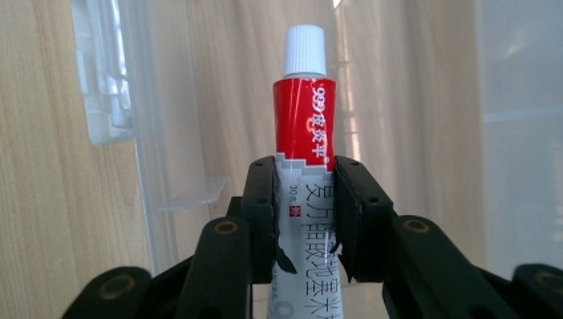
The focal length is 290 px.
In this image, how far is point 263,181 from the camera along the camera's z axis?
87mm

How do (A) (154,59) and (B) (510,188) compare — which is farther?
(B) (510,188)

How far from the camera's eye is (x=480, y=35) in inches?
8.46

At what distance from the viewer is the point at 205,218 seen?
0.651ft

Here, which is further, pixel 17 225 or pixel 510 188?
pixel 510 188

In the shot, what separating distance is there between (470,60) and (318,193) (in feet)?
0.65

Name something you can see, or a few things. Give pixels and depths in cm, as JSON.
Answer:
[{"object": "tube", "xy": [306, 165], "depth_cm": 9.1}]

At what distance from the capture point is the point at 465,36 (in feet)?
0.70

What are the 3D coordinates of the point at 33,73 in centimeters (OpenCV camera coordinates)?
(-15.5, -5.4, 18.0)

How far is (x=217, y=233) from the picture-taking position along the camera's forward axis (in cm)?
6.7

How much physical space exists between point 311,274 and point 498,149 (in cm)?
21.1

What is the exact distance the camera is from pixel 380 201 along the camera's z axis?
0.242 ft

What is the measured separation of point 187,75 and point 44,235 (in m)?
0.14

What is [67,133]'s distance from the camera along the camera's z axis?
0.18 metres

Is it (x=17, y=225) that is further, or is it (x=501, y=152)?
(x=501, y=152)

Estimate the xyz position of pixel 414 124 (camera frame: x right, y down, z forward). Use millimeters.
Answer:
(99, -26, 213)

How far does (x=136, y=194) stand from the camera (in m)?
0.19

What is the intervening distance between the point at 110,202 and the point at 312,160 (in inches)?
6.30
